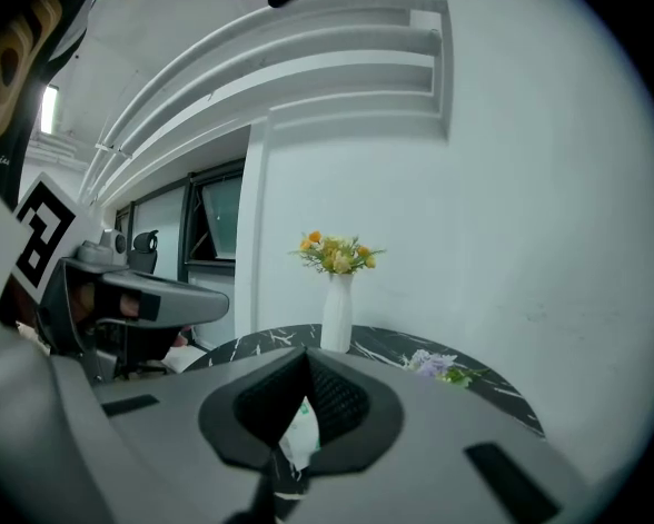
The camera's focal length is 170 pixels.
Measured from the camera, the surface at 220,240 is 1.348 m away.
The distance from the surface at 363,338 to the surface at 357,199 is 0.579 m.
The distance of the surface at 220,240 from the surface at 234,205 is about 0.348 m.
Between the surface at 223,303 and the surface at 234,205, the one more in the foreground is the surface at 223,303.
